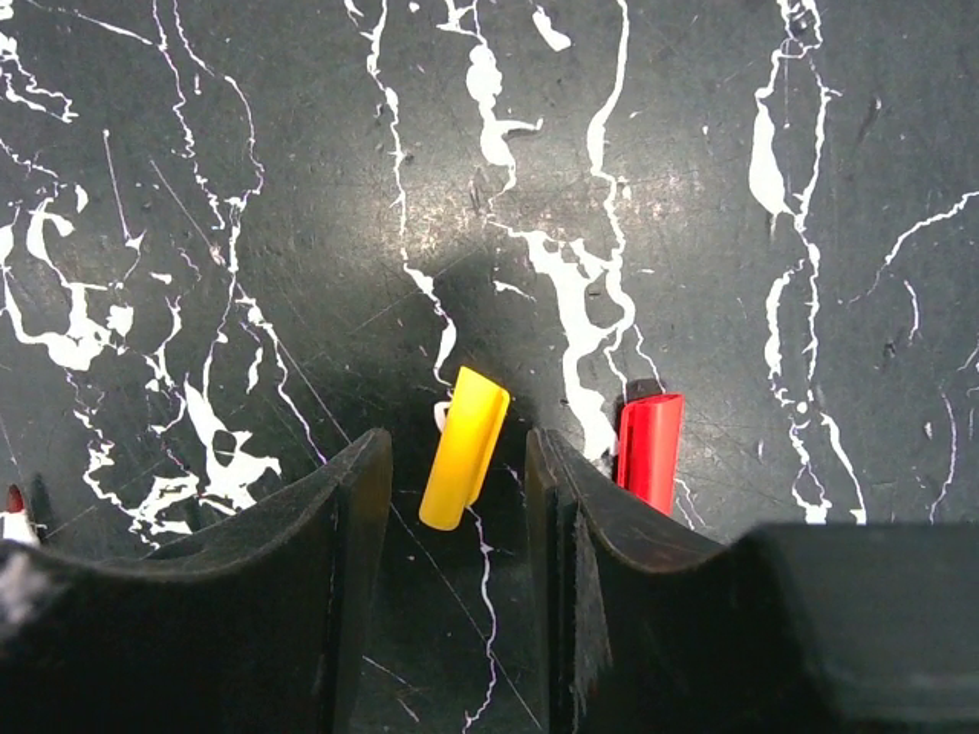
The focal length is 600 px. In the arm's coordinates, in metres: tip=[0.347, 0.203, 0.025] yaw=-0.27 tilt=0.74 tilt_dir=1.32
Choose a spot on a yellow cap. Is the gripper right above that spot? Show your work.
Yellow cap: at (481, 404)
Where the gripper would land: (458, 438)
Offset right in the picture ≈ 0.006 m
Offset up in the picture ≈ 0.009 m
Picture right, in the arm's axes = (cos(yaw), sin(yaw)) = (cos(-0.27), sin(-0.27)) = (0.964, -0.267)
Picture up, in the arm's axes = (-sin(yaw), cos(yaw)) = (0.267, 0.964)
Move = offset right * picture right + offset up * picture up = 0.006 * (0.964, -0.267) + 0.009 * (0.267, 0.964) = (0.008, 0.007) m
New position = tip + move = (0.347, 0.203) + (0.008, 0.007) = (0.355, 0.210) m
Length of the move = sqrt(0.008^2 + 0.007^2) = 0.011 m
Lined up (within 0.02 m)? 0.011 < 0.02, so yes
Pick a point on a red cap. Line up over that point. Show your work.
Red cap: at (650, 419)
Where the gripper would land: (458, 438)
Offset right in the picture ≈ 0.048 m
Offset up in the picture ≈ 0.005 m
Picture right, in the arm's axes = (cos(yaw), sin(yaw)) = (cos(-0.27), sin(-0.27)) = (0.964, -0.267)
Picture up, in the arm's axes = (-sin(yaw), cos(yaw)) = (0.267, 0.964)
Move = offset right * picture right + offset up * picture up = 0.048 * (0.964, -0.267) + 0.005 * (0.267, 0.964) = (0.048, -0.008) m
New position = tip + move = (0.347, 0.203) + (0.048, -0.008) = (0.395, 0.195) m
Length of the move = sqrt(0.048^2 + (-0.008)^2) = 0.049 m
Lined up already (within 0.02 m)? 0.049 >= 0.02, so no
